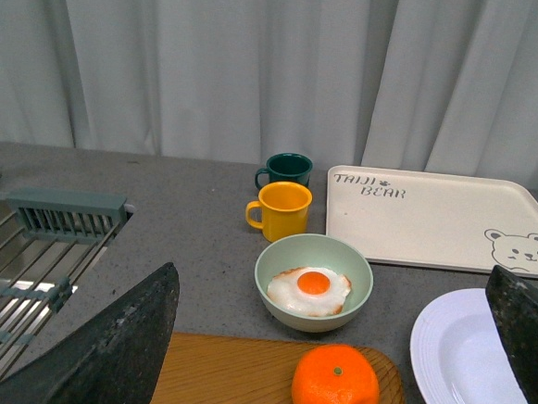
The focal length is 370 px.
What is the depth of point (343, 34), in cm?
60.2
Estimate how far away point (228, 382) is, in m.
0.352
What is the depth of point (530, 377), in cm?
8.3
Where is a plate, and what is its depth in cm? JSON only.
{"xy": [463, 371], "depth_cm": 38.2}
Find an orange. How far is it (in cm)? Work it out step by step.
Position in the image: (335, 386)
Edge pixels: (292, 385), (379, 385)
Span in pixels = 379 - 292 = 87 px
Actual span: about 7.3 cm
Depth = focal length * actual span / span in pixels = 370 * 7.3 / 87 = 31.0 cm
